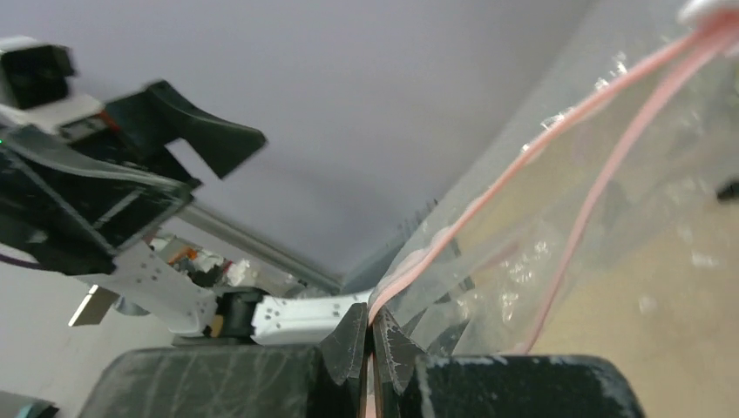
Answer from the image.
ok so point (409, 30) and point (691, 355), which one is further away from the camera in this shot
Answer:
point (409, 30)
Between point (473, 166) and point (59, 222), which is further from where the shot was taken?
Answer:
point (473, 166)
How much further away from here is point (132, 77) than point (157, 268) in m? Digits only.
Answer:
0.097
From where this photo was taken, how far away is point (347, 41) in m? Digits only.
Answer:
0.556
